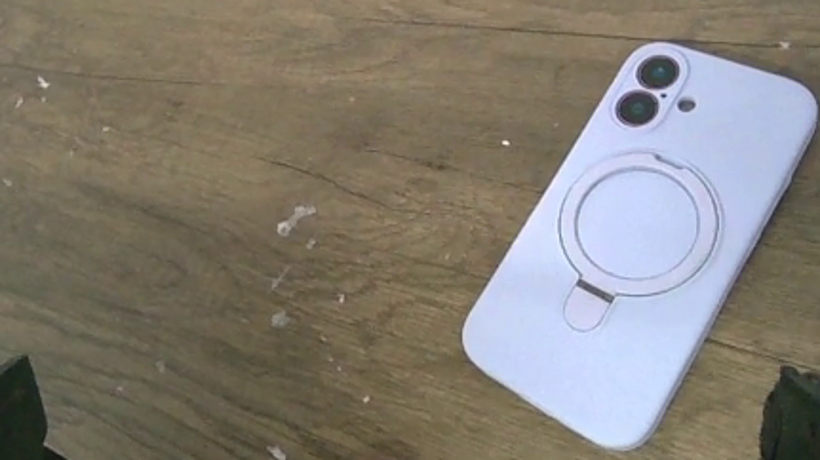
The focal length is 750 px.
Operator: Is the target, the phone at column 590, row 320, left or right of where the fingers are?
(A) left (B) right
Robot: B
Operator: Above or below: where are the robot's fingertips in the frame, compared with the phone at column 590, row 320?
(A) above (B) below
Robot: B
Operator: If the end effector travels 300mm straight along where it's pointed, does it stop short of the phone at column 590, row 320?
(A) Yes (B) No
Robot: B
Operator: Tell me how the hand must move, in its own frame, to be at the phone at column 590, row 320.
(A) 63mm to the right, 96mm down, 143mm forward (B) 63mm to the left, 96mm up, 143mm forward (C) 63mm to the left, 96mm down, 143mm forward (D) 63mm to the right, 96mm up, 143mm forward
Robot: A
